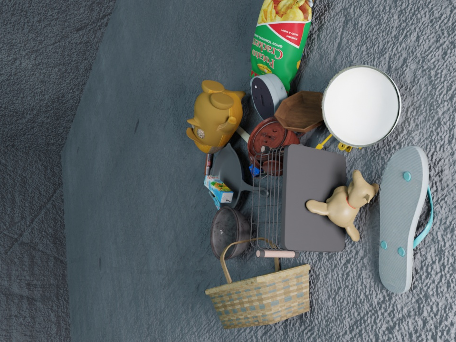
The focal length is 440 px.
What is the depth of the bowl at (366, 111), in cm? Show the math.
Endpoints: (361, 65), (361, 147)
Real size ≈ 15.9 cm
Size in the image = 147 - 65 = 82 px
Depth = focal length * real size / size in the image = 440 * 15.9 / 82 = 85.3 cm
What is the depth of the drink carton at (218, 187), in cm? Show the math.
Endpoints: (205, 175), (231, 202)
Real size ≈ 10.4 cm
Size in the image = sqrt((231 - 205)^2 + (202 - 175)^2) = 37 px
Depth = focal length * real size / size in the image = 440 * 10.4 / 37 = 123.7 cm
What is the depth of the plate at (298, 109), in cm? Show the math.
Endpoints: (274, 114), (322, 114)
Real size ≈ 11.0 cm
Size in the image = 322 - 274 = 48 px
Depth = focal length * real size / size in the image = 440 * 11.0 / 48 = 100.8 cm
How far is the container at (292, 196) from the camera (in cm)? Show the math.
Endpoints: (298, 144), (298, 252)
Real size ≈ 22.7 cm
Size in the image = 252 - 144 = 108 px
Depth = focal length * real size / size in the image = 440 * 22.7 / 108 = 92.5 cm
